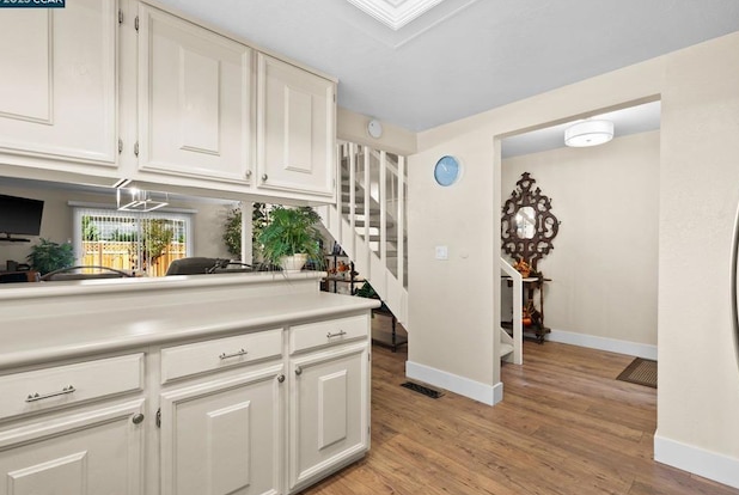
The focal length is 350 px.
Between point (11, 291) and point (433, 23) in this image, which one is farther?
point (433, 23)

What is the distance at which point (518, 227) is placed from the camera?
16.0ft

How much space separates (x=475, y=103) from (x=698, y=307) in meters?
1.85

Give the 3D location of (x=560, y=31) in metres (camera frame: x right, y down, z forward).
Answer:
(0.94, -1.07, 1.72)

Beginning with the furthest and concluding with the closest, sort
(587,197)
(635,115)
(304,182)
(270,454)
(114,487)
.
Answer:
(587,197) > (635,115) > (304,182) > (270,454) > (114,487)

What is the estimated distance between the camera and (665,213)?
195 cm

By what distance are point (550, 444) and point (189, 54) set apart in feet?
9.70

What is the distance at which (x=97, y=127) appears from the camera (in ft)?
4.69

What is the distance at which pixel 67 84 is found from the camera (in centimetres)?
137

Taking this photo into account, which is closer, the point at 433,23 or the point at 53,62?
the point at 53,62

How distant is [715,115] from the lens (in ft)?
5.88

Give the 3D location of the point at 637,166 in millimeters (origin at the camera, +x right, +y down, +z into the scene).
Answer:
(2945, -888, 3827)

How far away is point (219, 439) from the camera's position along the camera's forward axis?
1.44 m

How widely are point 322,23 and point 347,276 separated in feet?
11.2

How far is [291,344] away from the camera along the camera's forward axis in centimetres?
165

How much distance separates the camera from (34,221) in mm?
4576

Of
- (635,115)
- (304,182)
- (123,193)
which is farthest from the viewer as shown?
(123,193)

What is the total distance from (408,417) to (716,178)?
2315 millimetres

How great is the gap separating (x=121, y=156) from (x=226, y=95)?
569 mm

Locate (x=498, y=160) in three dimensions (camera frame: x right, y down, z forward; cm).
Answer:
(102, -69, 278)

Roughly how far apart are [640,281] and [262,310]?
4107mm

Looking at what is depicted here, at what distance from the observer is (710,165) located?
1.81 meters

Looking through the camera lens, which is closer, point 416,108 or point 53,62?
point 53,62
